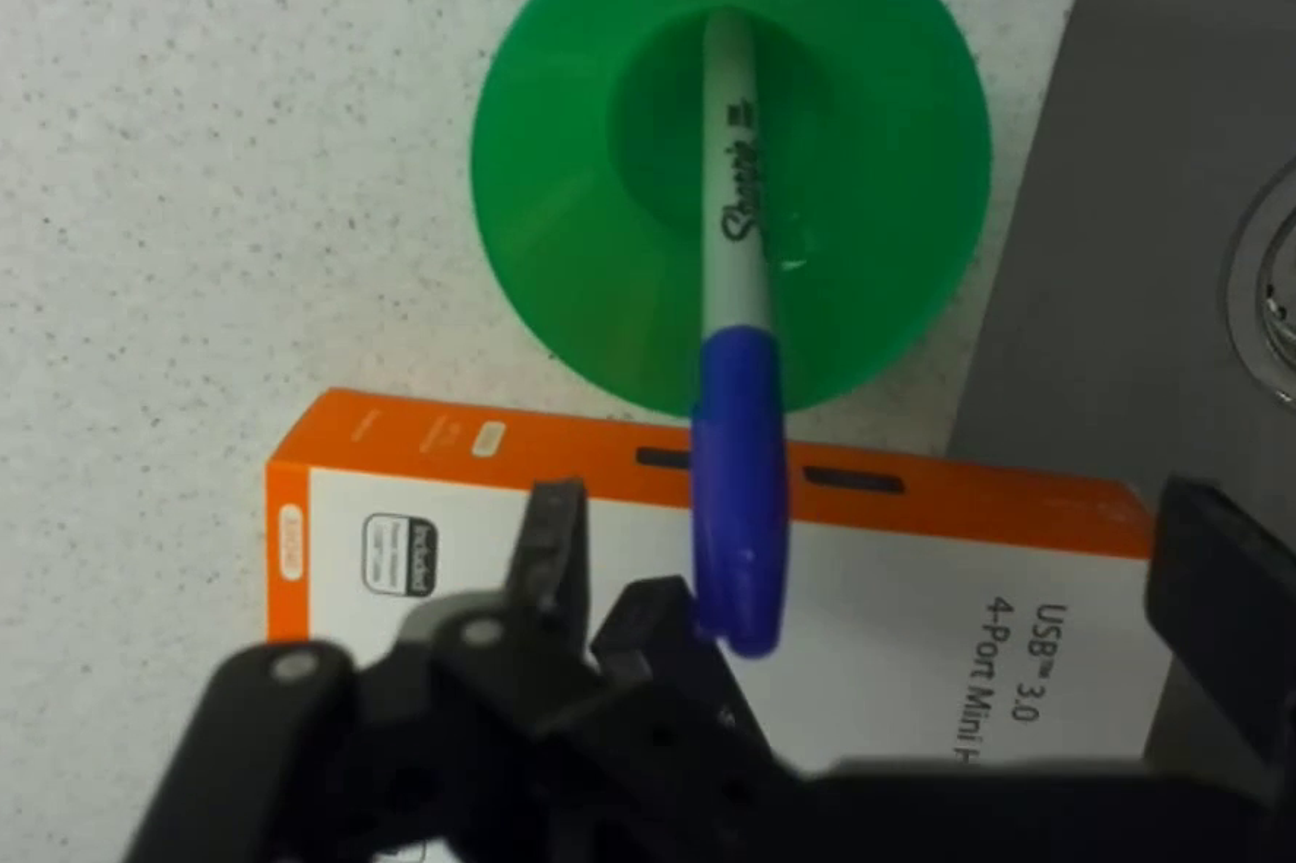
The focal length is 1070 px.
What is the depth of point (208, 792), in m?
0.092
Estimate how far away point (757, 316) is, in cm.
16.9
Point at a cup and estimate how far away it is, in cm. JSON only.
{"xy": [550, 149], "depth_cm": 16.5}
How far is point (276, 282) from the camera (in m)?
0.254
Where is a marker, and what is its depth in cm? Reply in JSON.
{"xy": [737, 443], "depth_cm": 15.7}
